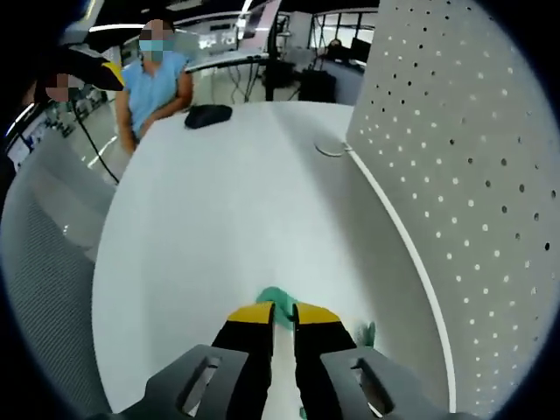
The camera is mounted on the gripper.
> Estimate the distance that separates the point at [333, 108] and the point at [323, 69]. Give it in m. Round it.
2.38 metres
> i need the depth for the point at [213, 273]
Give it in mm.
155 millimetres
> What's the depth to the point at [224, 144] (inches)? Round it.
11 inches
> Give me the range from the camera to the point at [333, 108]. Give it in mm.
411 millimetres
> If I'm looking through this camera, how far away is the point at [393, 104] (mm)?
162 millimetres
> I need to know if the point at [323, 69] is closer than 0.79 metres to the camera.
no
